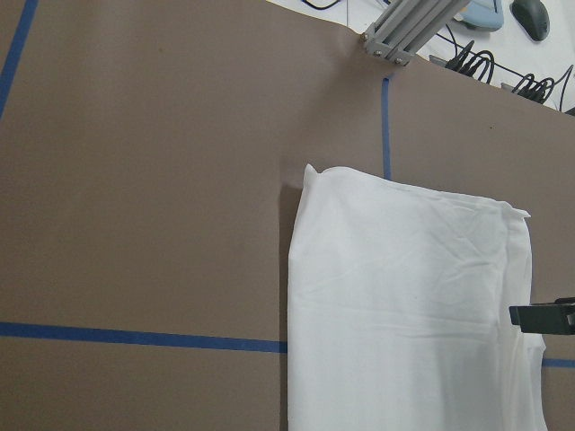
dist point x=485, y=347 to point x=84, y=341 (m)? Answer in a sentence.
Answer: The distance of point x=485, y=347 from point x=84, y=341 is about 0.415 m.
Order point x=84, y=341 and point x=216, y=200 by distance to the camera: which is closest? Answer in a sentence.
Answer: Of point x=84, y=341 and point x=216, y=200, the camera is closer to point x=84, y=341.
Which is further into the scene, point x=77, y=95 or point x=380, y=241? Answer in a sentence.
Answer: Of the pair point x=77, y=95 and point x=380, y=241, the one farther out is point x=380, y=241.
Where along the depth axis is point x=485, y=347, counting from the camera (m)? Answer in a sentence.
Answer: The distance between the lens and point x=485, y=347 is 0.475 m.
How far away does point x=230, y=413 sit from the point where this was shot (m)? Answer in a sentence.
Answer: The camera sees point x=230, y=413 at a depth of 0.350 m.
